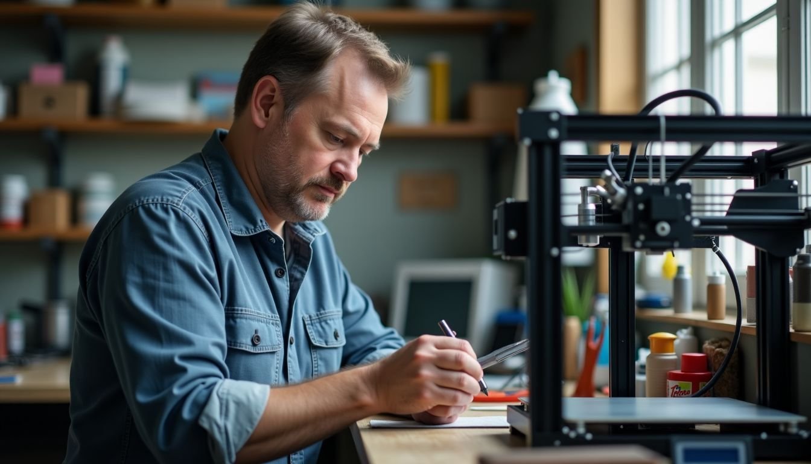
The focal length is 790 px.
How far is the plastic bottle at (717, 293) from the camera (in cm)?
150.2
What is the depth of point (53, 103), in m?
2.961
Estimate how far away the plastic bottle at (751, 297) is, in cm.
129.2
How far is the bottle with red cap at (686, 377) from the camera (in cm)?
130.0
